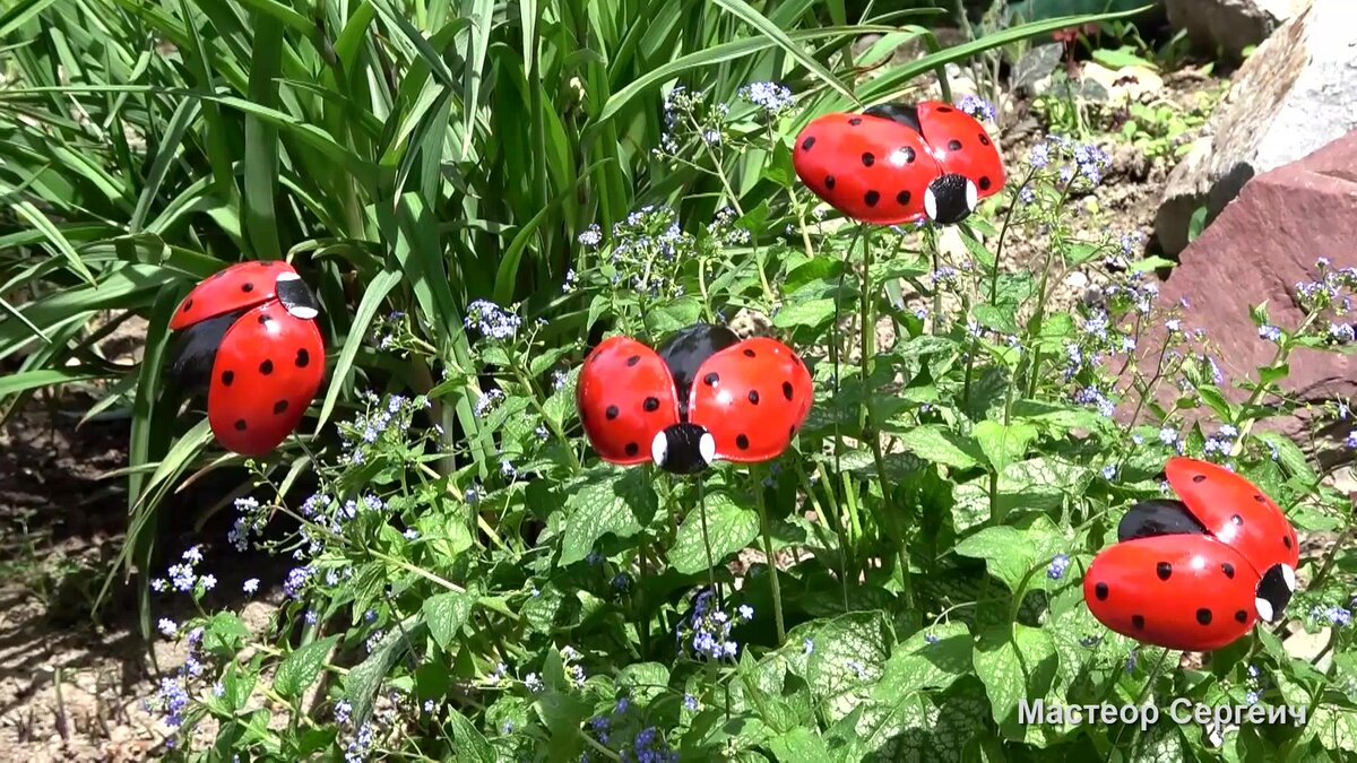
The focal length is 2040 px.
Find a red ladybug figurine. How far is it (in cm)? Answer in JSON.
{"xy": [692, 399], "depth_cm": 87.4}
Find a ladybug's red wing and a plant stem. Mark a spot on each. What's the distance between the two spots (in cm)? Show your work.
Ladybug's red wing: at (1173, 591), depth ~ 80.3 cm
Plant stem: at (769, 554), depth ~ 96.9 cm
Difference in the image plane ~ 15.1 cm
Depth difference = 96.9 - 80.3 = 16.6 cm
Distance = sqrt(difference in the image plane**2 + depth difference**2) = sqrt(15.1**2 + 16.6**2) = 22.4 cm
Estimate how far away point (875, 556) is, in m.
1.122
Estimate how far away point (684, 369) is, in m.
0.885
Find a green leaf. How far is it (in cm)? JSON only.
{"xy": [1013, 548], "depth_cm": 91.4}
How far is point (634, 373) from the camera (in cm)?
87.8
